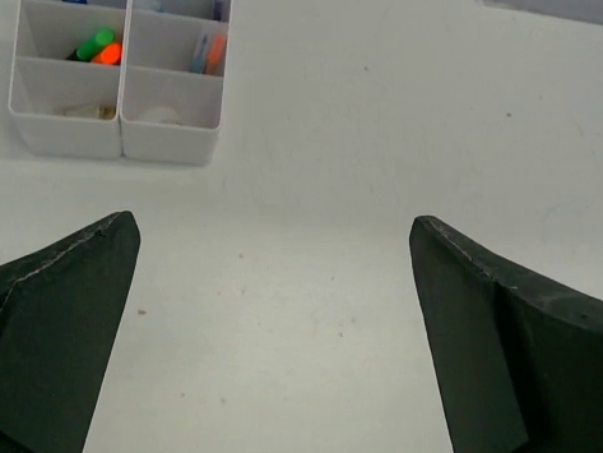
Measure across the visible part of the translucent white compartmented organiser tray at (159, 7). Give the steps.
Physical span ~ 19.3 cm
Opposite edges: (14, 47), (225, 69)
Apparent span = sqrt((225 - 14)**2 + (69 - 47)**2) = 212 px
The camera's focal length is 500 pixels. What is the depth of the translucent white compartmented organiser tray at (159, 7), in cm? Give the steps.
Distance from the camera = focal length * physical span / apparent span = 500 * 19.3 / 212 = 45.5 cm
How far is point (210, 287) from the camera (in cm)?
47.3
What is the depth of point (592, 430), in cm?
6.3
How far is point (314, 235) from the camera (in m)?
0.525
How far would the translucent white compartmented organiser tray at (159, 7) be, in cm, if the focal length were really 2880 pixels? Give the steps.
Distance from the camera = focal length * physical span / apparent span = 2880 * 19.3 / 212 = 262.2 cm
